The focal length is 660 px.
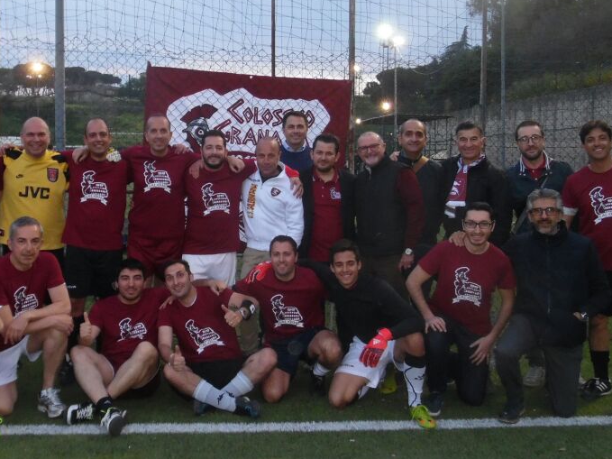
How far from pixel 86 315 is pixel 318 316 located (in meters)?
1.59

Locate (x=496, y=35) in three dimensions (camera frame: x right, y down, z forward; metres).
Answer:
(5.90, -6.08, 21.09)

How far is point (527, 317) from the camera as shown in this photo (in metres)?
4.57

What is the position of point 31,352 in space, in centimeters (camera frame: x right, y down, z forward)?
(-186, 83, 440)

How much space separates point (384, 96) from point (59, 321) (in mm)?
6981

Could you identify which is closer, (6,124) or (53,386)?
(53,386)

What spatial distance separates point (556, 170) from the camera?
497cm

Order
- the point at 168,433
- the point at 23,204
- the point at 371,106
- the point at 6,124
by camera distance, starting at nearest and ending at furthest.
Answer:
the point at 168,433 < the point at 23,204 < the point at 6,124 < the point at 371,106

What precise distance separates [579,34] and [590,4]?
2964 mm

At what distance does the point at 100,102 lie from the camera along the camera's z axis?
5884 mm

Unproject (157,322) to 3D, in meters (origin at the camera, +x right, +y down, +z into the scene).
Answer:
(-0.99, 0.61, 4.38)

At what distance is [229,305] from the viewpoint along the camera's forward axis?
442 cm

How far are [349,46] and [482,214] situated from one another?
2188 mm

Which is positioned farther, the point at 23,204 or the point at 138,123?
the point at 138,123

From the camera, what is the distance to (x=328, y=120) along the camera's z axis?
6084 millimetres

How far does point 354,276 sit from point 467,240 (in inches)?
30.7

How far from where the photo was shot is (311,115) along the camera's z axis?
19.8 ft

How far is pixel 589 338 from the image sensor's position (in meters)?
4.92

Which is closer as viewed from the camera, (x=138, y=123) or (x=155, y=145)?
(x=155, y=145)

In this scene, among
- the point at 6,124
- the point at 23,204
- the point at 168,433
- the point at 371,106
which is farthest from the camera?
the point at 371,106

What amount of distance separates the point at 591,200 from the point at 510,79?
2026 centimetres

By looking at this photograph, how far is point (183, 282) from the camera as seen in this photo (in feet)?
14.0

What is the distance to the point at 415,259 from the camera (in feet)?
16.2
